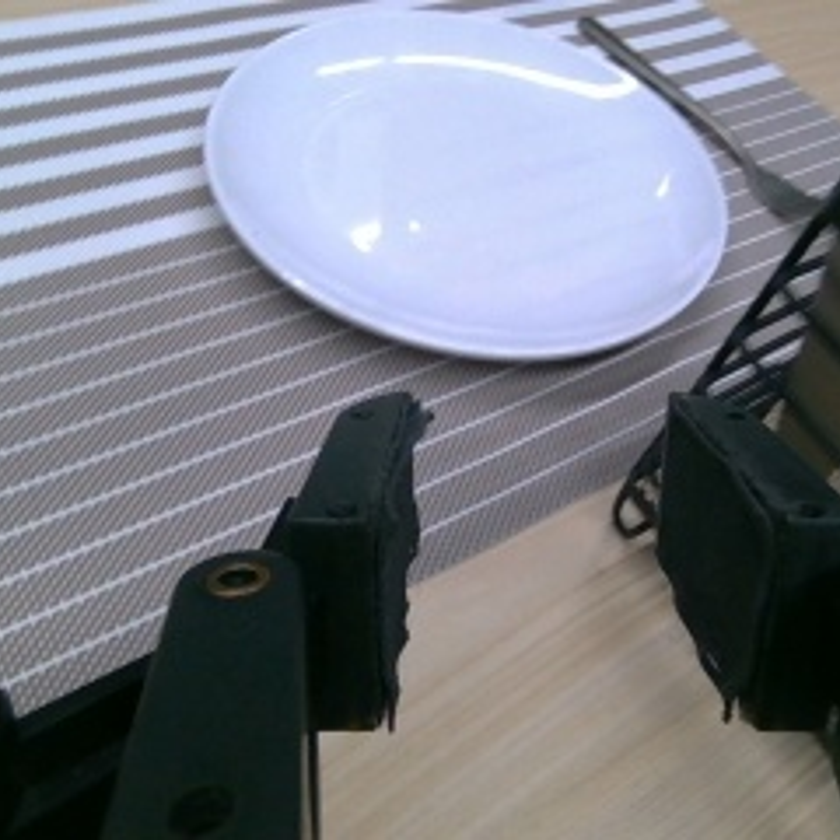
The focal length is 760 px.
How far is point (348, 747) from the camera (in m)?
0.185
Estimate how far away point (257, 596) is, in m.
0.067
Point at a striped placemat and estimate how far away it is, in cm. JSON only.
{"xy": [61, 386], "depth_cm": 22.6}
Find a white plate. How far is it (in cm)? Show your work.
Pixel: (467, 187)
Endpoints: (207, 121), (723, 250)
Size in the image = sqrt((723 - 207)^2 + (250 - 121)^2) = 532 px
True size: about 19.7 cm
Distance from the camera = focal length * true size / size in the image = 760 * 19.7 / 532 = 28.1 cm
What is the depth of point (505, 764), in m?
0.189
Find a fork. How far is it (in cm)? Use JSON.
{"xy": [789, 201], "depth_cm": 33.6}
